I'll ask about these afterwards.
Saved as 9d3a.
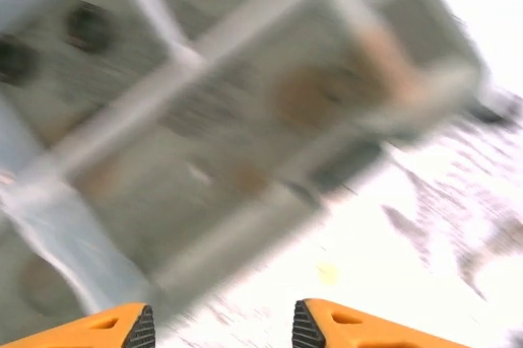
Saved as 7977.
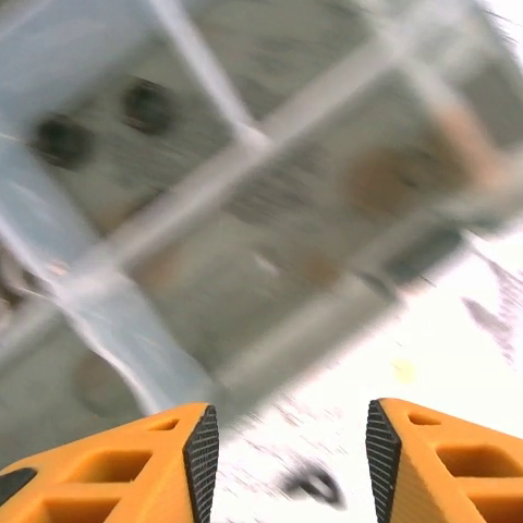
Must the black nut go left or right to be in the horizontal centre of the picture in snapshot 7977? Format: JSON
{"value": "right"}
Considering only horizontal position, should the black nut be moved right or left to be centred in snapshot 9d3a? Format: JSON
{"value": "right"}
